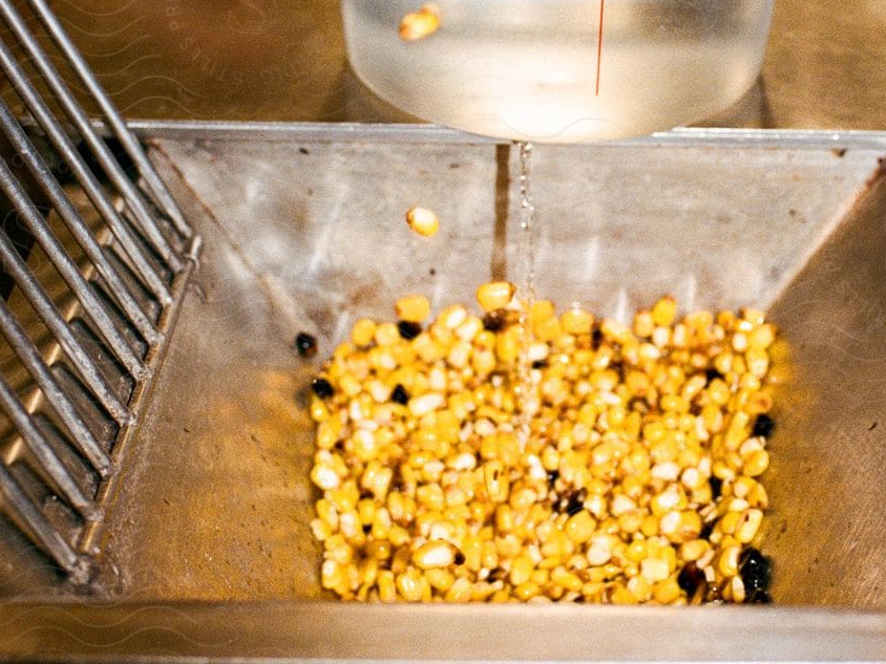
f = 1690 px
Question: How far is the pile of corn kernels seen at 544,452 to the surface at 590,474? In cm, please. Just the number.
Answer: 2.1

Question: At what distance from the camera does the pile of corn kernels seen at 544,452 appear? In cm, please. Just the number.
Answer: 66.2

Question: The surface at 590,474 vs the surface at 72,572: is the first one nearer the camera? (yes/no)
Answer: no

Question: What's the z-distance of the surface at 444,273 from the camera? In cm, please. Just the number.
Answer: 69.7

